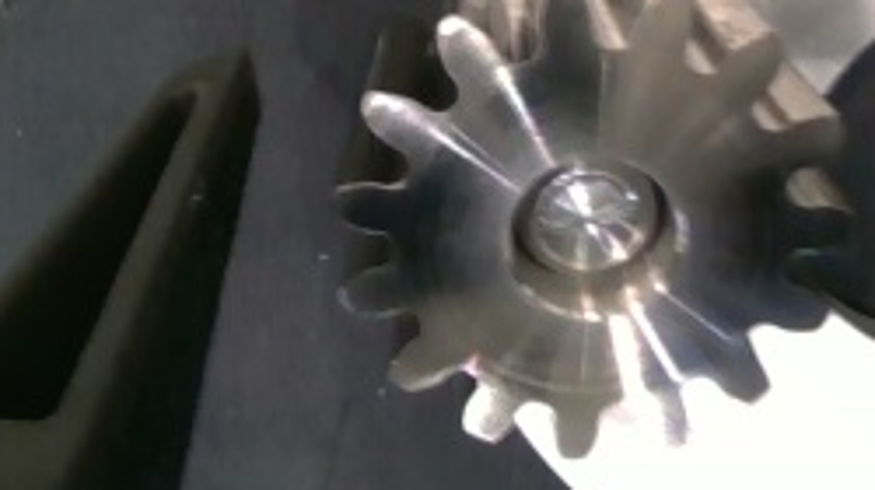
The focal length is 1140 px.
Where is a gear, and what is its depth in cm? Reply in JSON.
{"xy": [614, 197], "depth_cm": 11.3}
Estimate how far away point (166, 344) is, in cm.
9.0
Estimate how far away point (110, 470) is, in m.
0.076
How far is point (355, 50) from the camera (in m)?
0.143
